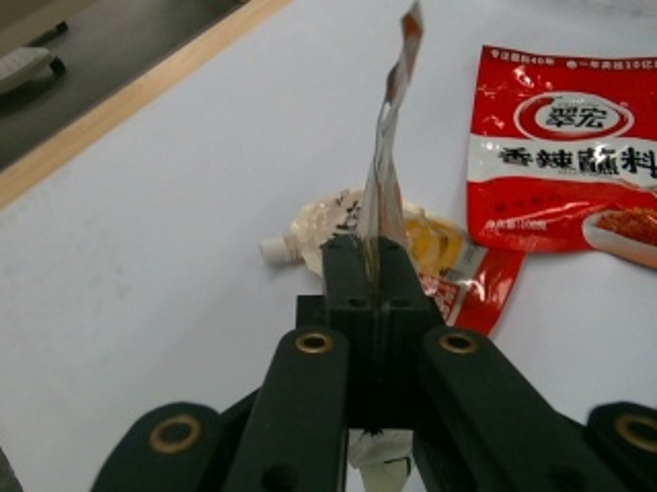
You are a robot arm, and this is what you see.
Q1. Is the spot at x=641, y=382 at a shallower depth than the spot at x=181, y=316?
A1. Yes

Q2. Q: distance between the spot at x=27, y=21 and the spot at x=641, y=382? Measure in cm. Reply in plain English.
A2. ~153.1 centimetres

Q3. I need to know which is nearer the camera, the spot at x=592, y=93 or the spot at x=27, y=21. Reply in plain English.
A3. That would be the spot at x=592, y=93.

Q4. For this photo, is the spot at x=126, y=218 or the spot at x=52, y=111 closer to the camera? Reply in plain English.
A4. The spot at x=126, y=218 is closer to the camera.

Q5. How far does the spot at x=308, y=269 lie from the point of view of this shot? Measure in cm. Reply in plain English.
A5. It's about 32.5 centimetres away.

